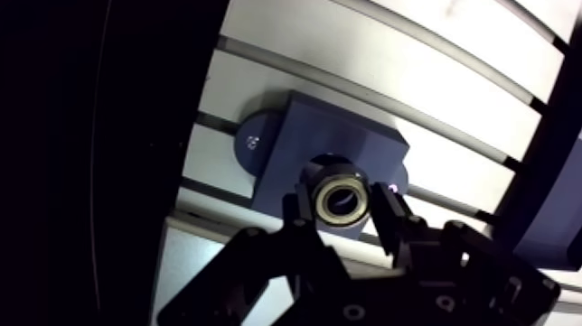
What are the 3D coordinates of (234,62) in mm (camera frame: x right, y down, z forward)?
(-33, -59, 197)

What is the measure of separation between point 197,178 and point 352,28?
5.53 inches

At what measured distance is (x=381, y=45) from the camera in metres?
0.193

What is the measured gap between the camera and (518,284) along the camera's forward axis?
3.69 inches

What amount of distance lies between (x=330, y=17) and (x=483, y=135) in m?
0.135

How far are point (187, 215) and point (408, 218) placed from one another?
166mm

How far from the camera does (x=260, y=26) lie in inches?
7.39

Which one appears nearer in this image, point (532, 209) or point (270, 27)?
point (270, 27)

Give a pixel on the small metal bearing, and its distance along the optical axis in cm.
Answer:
(341,199), 17.8 cm

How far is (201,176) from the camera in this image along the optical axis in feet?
0.760

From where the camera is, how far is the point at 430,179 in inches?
9.25

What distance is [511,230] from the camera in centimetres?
23.7

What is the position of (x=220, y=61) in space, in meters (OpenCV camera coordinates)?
(-0.042, -0.060, 0.197)

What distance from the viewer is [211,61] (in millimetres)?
197

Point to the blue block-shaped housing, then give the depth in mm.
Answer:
(338,140), 194 mm

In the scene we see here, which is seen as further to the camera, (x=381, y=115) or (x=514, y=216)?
(x=514, y=216)

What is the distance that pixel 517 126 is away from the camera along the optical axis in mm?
216

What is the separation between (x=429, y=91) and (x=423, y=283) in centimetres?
14.7

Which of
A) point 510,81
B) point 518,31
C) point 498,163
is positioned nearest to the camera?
point 518,31
